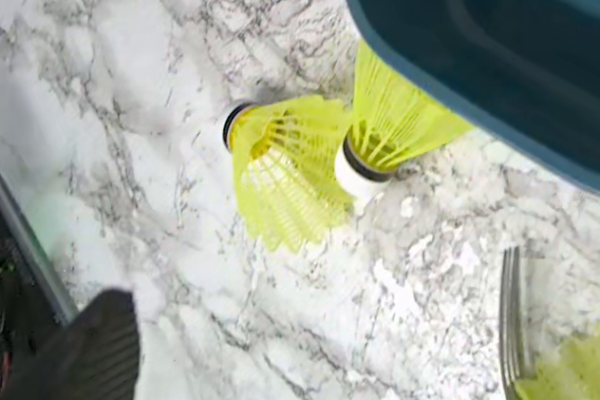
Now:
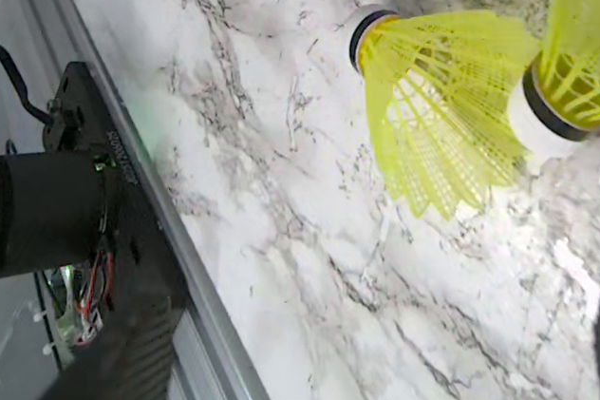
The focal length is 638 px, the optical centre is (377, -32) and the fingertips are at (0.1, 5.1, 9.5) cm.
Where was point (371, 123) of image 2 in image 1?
[238, 191]
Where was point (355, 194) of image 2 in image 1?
[231, 255]
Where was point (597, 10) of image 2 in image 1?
[375, 89]
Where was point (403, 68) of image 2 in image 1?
[262, 145]
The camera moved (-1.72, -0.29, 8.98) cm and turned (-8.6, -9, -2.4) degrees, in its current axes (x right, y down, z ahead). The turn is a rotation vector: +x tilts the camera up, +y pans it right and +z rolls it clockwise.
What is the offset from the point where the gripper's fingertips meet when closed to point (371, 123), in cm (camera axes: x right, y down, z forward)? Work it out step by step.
Match in image 1: (238, 191)
Lens distortion: small, but non-square pixels can throw off triangulation
Estimated depth ≈ 22.0 cm
Right of the camera ≈ -0.2 cm
Down from the camera ≈ 5.0 cm
Offset = (right, down, depth) - fingertips = (-0.2, 5.0, 22.0) - (0.1, 5.1, 9.5) = (-0.3, -0.1, 12.5) cm
Is that point where the fingertips would close? no
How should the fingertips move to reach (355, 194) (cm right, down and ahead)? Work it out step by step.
Match in image 1: (231, 255)
Lens distortion: small, but non-square pixels can throw off triangulation
Estimated depth ≈ 26.8 cm
Right of the camera ≈ -0.9 cm
Down from the camera ≈ 8.8 cm
Offset = (right, down, depth) - fingertips = (-0.9, 8.8, 26.8) - (0.1, 5.1, 9.5) = (-1.0, 3.7, 17.3) cm
Is that point where the fingertips would close? no
